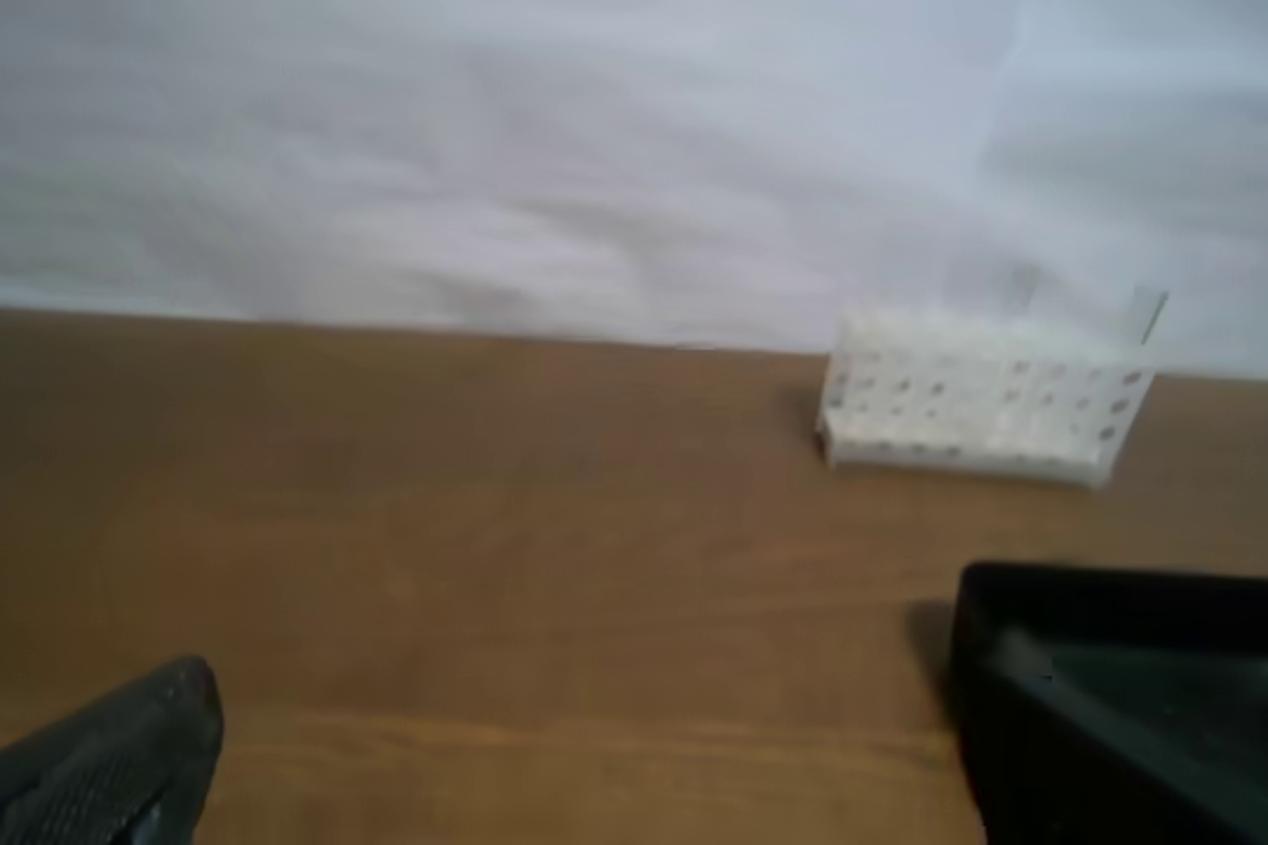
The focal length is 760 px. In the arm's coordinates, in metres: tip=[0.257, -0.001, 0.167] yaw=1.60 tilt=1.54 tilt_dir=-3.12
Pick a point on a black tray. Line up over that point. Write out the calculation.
Black tray: at (1151, 688)
Spot straight below the gripper: below the image
Gap right in the image ~ 0.256 m
Gap up in the image ~ 0.176 m
Image right, in the arm's axes = (cos(yaw), sin(yaw)) = (cos(1.60), sin(1.60)) = (-0.029, 1.000)
Image up, in the arm's axes = (-sin(yaw), cos(yaw)) = (-1.000, -0.029)
Move = gap right * image right + gap up * image up = 0.256 * (-0.029, 1.000) + 0.176 * (-1.000, -0.029) = (-0.183, 0.251) m
Target = tip + move = (0.257, -0.001) + (-0.183, 0.251) = (0.074, 0.250) m
Distance to move = sqrt((-0.183)**2 + 0.251**2) = 0.311 m
Lined up already (within 0.02 m)? 0.311 >= 0.02, so no
